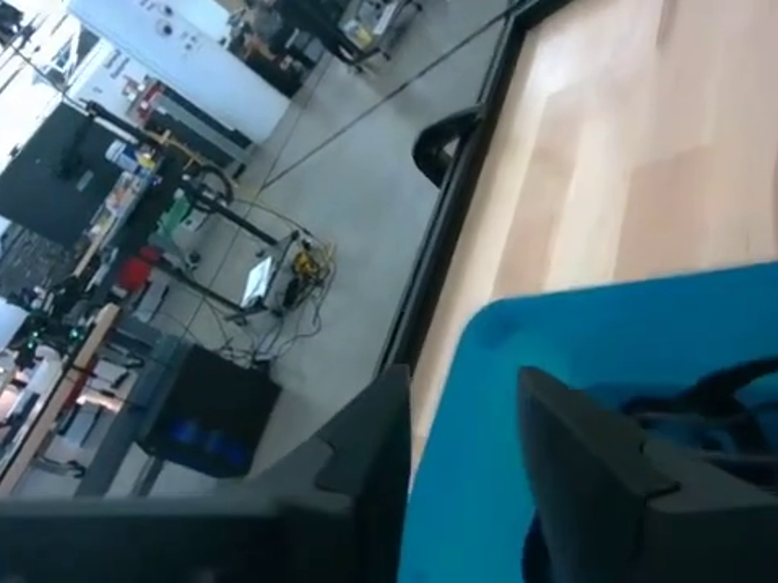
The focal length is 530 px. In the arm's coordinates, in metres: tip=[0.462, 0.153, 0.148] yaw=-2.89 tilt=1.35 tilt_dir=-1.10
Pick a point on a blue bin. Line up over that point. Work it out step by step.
Blue bin: pixel (652, 332)
Going straight down, the gripper lands: below the image
Offset right in the image ≈ 0.023 m
Offset up in the image ≈ 0.069 m
Image right, in the arm's axes = (cos(yaw), sin(yaw)) = (cos(-2.89), sin(-2.89)) = (-0.969, -0.249)
Image up, in the arm's axes = (-sin(yaw), cos(yaw)) = (0.249, -0.969)
Move = offset right * image right + offset up * image up = 0.023 * (-0.969, -0.249) + 0.069 * (0.249, -0.969) = (-0.005, -0.073) m
Target = tip + move = (0.462, 0.153) + (-0.005, -0.073) = (0.457, 0.080) m
Length of the move = sqrt((-0.005)^2 + (-0.073)^2) = 0.073 m
Already lined up (within 0.02 m)? 0.073 >= 0.02, so no
